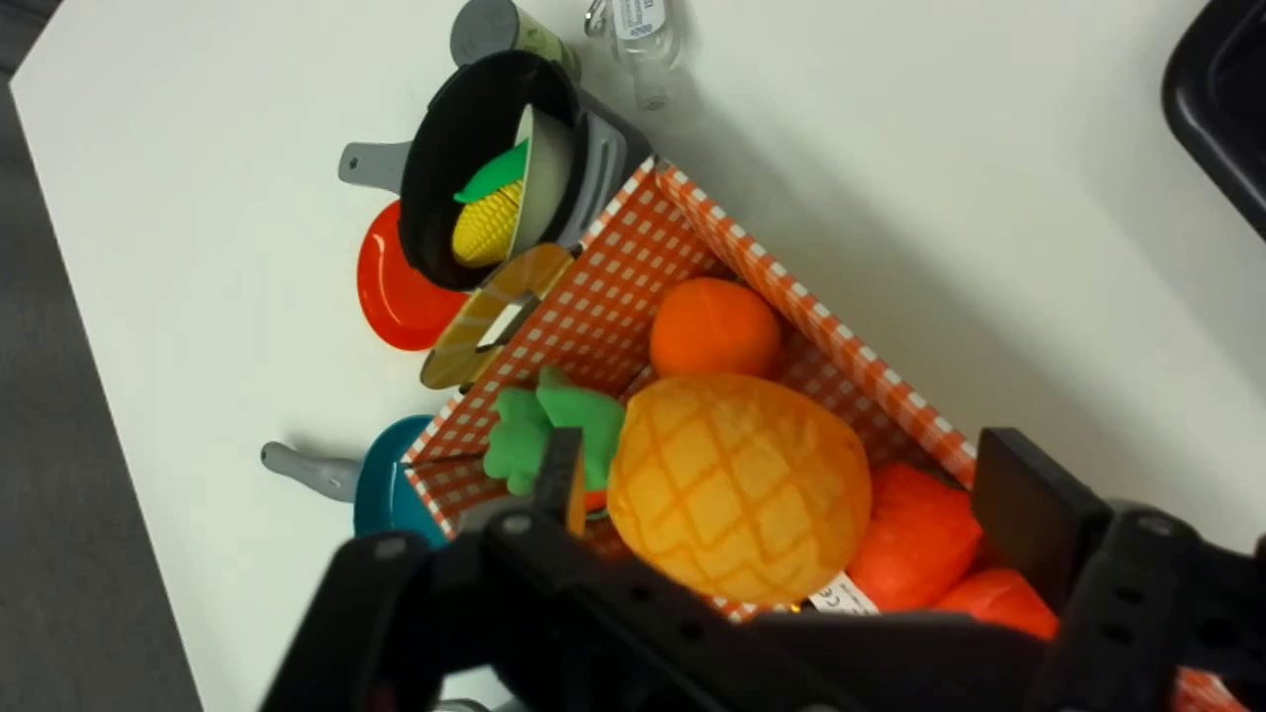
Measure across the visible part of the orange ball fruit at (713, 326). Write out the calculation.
True size ≈ 5.7 cm
Opposite edges: (651, 326), (781, 326)
Apparent size = 781 − 651 = 130 px
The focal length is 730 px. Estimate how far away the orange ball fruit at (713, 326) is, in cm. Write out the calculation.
Depth = focal length × true size / apparent size = 730 × 5.7 / 130 = 32.0 cm
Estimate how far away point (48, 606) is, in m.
1.006
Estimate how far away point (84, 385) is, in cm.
121.2
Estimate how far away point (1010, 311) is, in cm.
31.2
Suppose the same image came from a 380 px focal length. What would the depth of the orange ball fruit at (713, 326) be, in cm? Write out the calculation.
Depth = focal length × true size / apparent size = 380 × 5.7 / 130 = 16.7 cm
